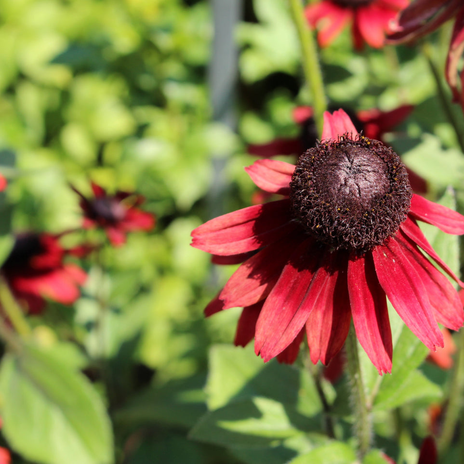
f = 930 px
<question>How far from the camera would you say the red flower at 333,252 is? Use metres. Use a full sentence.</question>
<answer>From where the picture was taken, the red flower at 333,252 is about 0.177 metres away.</answer>
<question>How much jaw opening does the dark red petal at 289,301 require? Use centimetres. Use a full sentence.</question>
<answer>The width across the dark red petal at 289,301 works out to 0.8 centimetres.</answer>
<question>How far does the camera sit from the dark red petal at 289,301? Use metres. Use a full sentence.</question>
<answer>The dark red petal at 289,301 is at a depth of 0.170 metres.</answer>
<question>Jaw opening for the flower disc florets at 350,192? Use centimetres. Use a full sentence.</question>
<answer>The estimated width of the flower disc florets at 350,192 is 2.2 centimetres.</answer>
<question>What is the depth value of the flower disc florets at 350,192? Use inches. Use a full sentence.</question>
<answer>Seen from the camera, the flower disc florets at 350,192 lies at a depth of 6.6 inches.</answer>
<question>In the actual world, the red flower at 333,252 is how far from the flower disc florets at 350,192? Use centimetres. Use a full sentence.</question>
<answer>The direct distance between the red flower at 333,252 and the flower disc florets at 350,192 works out to 1.5 centimetres.</answer>
